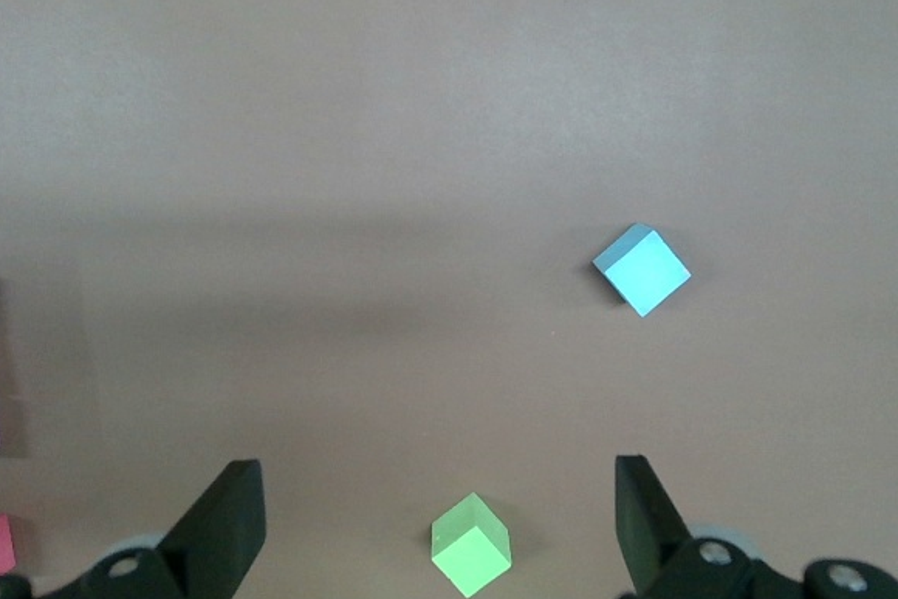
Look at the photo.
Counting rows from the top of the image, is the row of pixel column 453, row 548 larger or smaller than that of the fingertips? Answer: larger
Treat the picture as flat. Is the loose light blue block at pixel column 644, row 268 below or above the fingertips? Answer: above
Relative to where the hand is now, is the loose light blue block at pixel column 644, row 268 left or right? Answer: right
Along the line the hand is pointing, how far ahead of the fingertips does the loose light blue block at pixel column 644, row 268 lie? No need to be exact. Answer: 0.39 metres
